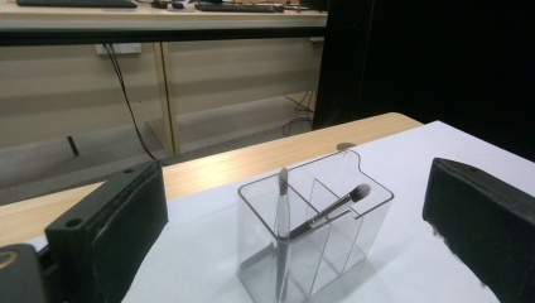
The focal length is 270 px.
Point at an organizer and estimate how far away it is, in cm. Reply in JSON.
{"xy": [290, 267], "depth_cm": 18.7}
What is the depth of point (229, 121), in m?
1.97
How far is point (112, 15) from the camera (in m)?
1.03
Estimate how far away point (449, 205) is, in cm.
8.1
